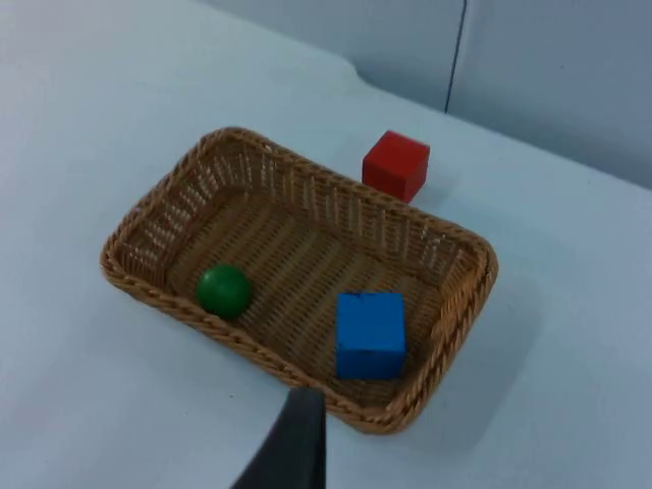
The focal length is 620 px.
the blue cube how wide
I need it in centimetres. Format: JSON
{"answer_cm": 5.0}
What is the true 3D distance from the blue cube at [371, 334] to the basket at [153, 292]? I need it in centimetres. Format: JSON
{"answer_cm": 17.4}
